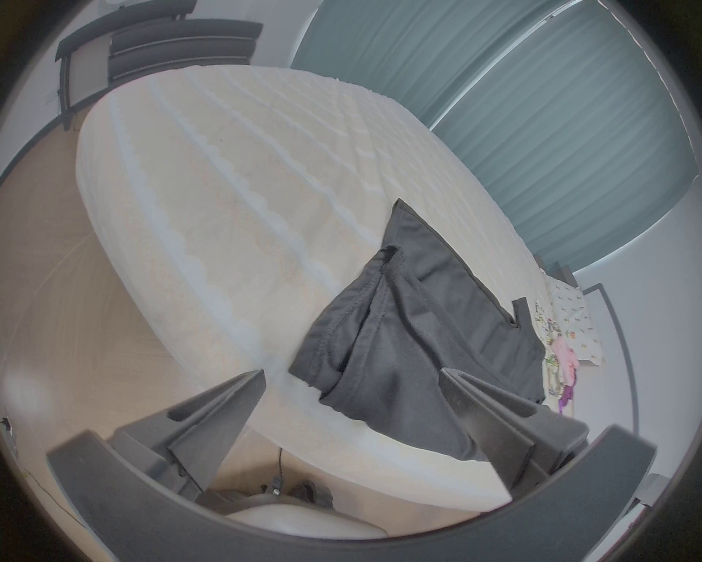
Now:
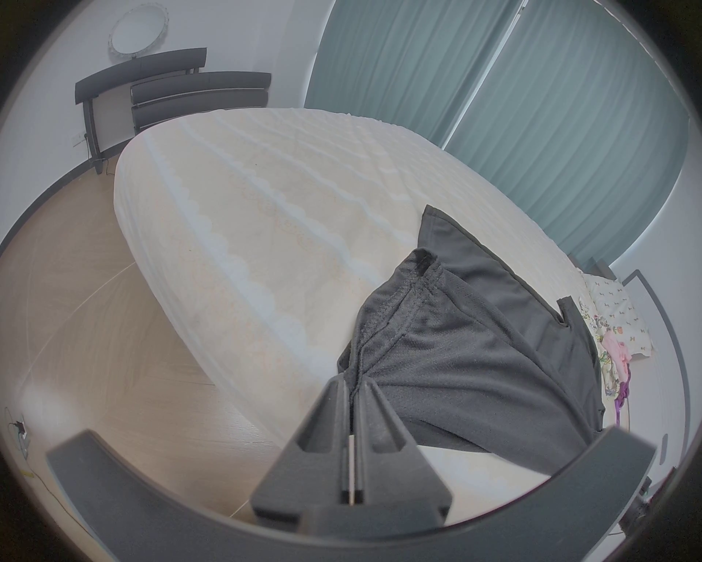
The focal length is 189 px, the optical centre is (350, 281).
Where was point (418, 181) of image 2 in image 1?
[396, 167]
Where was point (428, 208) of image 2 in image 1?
[399, 201]
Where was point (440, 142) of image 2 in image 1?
[429, 121]
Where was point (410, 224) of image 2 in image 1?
[376, 221]
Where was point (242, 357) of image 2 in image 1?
[204, 359]
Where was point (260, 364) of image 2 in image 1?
[221, 365]
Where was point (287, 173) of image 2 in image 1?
[254, 153]
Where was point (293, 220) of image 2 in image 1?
[254, 213]
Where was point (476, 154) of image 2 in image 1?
[465, 140]
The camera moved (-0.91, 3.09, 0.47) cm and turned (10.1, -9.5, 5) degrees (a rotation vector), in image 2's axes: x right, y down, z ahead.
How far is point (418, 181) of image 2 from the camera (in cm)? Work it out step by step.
Match in image 1: (396, 167)
Lens distortion: too large to triangulate
Depth by eye ≈ 34.8 cm
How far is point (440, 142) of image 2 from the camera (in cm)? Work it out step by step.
Match in image 1: (429, 121)
Lens distortion: too large to triangulate
Depth by eye ≈ 122.4 cm
